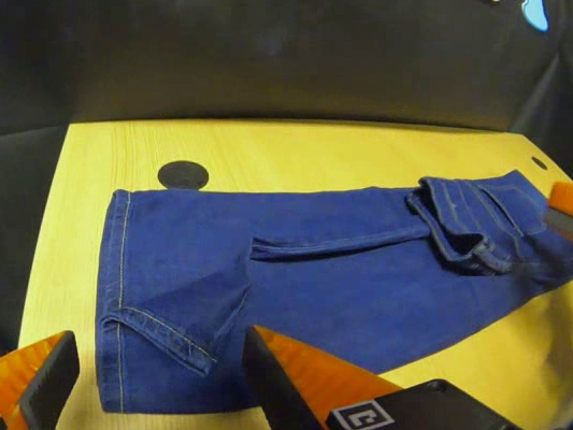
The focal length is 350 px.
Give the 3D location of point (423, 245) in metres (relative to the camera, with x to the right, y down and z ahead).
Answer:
(0.147, 0.037, 0.344)

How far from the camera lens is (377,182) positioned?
43.3cm

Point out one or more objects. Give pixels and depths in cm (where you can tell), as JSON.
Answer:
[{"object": "cuffs", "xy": [130, 305], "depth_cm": 21.7}, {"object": "black cloth wall", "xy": [119, 37], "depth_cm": 29.0}, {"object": "waist", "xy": [480, 230]}, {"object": "yellow table", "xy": [291, 144], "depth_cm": 45.4}]

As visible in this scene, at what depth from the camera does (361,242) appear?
31.7 cm

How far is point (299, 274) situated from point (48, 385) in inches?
8.47

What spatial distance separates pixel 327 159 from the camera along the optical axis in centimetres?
44.5

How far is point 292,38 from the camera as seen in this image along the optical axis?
376 mm

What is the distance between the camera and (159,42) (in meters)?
0.316

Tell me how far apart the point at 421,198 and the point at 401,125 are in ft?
0.882

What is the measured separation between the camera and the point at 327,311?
262mm

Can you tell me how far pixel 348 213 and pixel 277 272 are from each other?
122 millimetres

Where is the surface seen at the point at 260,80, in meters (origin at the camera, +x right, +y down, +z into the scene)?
(-0.023, -0.195, 0.413)

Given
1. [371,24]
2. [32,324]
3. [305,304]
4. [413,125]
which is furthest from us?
[413,125]

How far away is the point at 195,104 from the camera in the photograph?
0.408 meters

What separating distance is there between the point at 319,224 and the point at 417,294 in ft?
0.403

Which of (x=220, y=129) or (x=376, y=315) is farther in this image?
(x=220, y=129)

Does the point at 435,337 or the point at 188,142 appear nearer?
the point at 435,337

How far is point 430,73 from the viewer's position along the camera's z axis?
0.508 m
